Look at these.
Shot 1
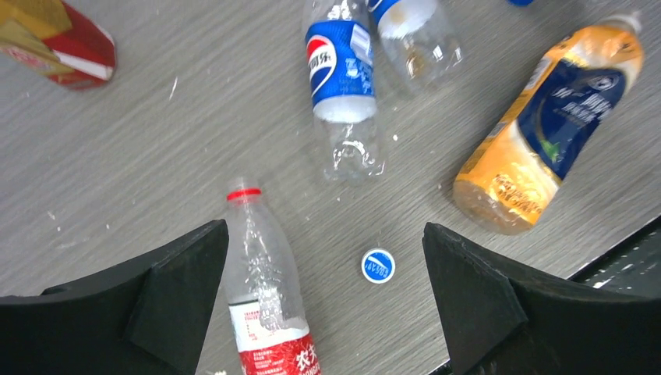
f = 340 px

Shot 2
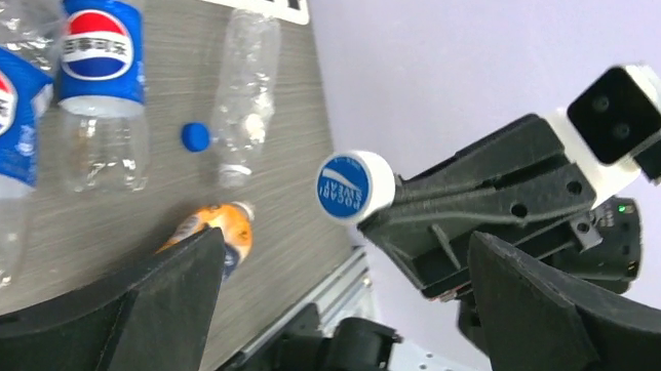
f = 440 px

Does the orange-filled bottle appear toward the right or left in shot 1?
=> Right
